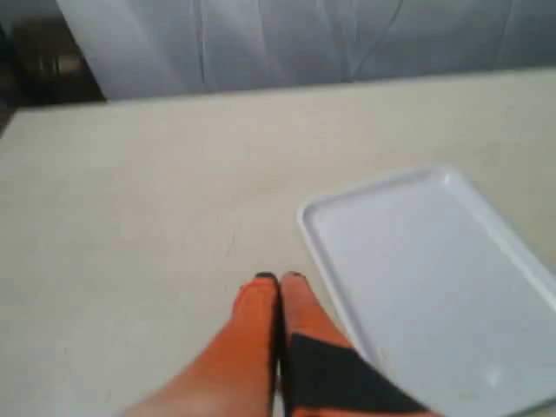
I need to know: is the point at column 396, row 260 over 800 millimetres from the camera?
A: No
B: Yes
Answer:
A: No
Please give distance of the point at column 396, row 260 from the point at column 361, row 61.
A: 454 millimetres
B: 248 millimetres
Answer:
A: 454 millimetres
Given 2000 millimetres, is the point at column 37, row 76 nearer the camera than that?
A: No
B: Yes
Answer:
B: Yes
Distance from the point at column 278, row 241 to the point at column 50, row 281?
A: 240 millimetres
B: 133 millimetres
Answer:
A: 240 millimetres
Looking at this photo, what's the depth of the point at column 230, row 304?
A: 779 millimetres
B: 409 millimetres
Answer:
B: 409 millimetres
